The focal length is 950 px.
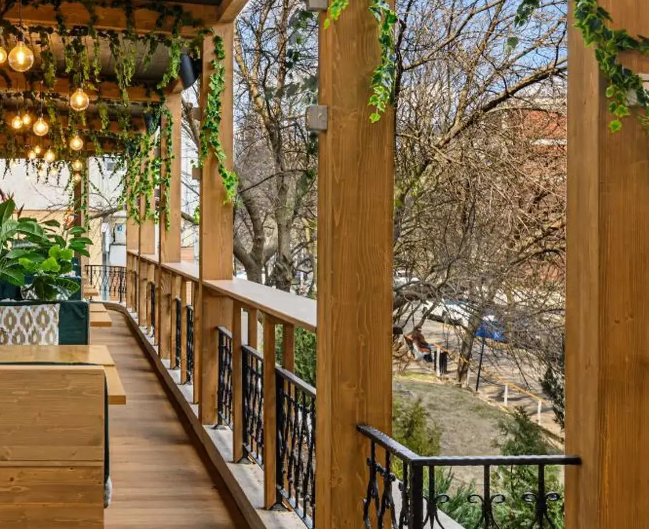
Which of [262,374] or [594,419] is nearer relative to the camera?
[594,419]

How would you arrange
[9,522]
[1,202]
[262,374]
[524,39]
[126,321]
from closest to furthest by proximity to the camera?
[9,522], [262,374], [1,202], [524,39], [126,321]

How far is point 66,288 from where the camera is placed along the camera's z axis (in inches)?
280

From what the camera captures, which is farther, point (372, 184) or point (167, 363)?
point (167, 363)

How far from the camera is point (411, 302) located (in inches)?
389

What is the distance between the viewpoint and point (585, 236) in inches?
105

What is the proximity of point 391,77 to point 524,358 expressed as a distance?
6.38 meters

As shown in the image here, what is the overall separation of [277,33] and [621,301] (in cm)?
922

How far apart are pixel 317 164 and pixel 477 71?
611 cm

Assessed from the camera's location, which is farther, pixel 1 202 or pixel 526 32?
pixel 526 32

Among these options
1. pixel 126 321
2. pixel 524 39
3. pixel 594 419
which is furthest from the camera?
pixel 126 321

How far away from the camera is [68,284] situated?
710 cm

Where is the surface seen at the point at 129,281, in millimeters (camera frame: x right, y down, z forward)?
(-3238, 273, 15608)

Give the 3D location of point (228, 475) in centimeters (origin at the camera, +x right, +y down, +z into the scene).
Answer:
(-53, 114, 520)

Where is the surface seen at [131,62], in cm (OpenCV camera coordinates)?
(-165, -173, 800)

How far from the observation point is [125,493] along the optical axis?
5202mm

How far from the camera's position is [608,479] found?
2.65 m

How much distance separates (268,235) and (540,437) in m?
5.64

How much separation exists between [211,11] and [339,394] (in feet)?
13.8

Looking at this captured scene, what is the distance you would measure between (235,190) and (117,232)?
23.1m

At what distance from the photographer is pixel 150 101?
9987 mm

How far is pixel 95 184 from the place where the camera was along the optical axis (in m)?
20.7

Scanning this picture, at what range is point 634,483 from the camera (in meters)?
2.67
